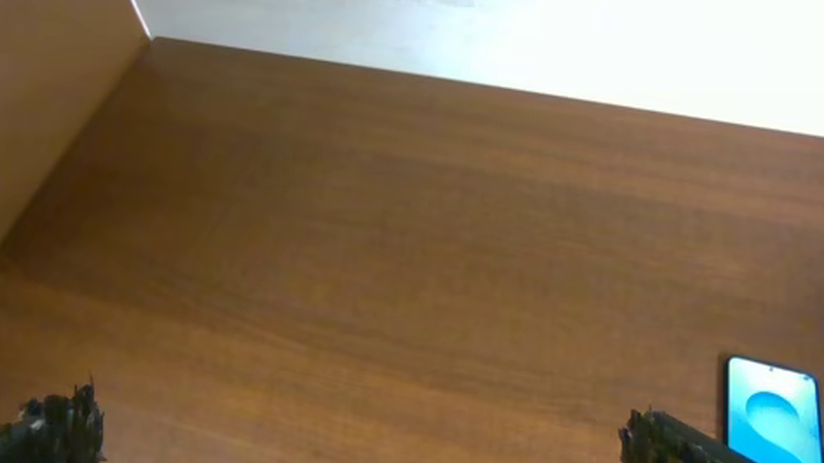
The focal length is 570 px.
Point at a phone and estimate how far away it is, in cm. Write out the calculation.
Location: (774, 413)
Opposite edges: (725, 428), (821, 428)
Apparent span = 821 − 725 = 96 px
True span ≈ 8.2 cm
Distance = focal length × true span ÷ apparent span = 570 × 8.2 ÷ 96 = 48.7 cm
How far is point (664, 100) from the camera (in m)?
0.704
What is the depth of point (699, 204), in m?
0.639
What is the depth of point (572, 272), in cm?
59.8
